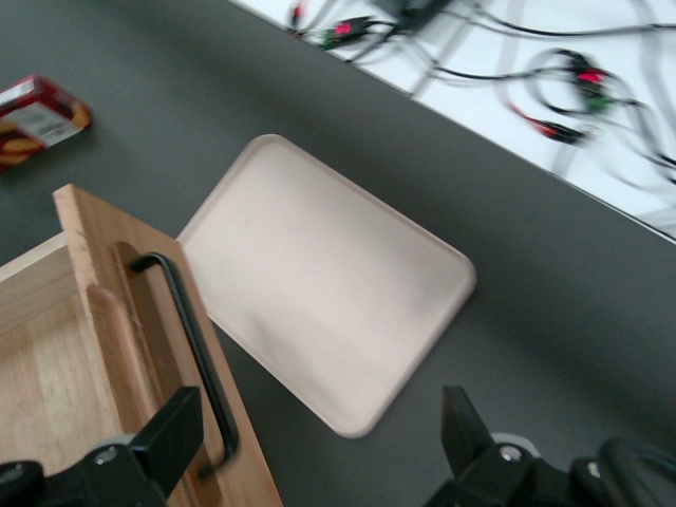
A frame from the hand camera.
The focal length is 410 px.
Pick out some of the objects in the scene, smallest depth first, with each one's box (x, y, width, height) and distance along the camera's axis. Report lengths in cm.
1. beige rectangular tray: [179, 135, 296, 302]; 54.6 cm
2. red snack box: [0, 75, 91, 97]; 65.4 cm

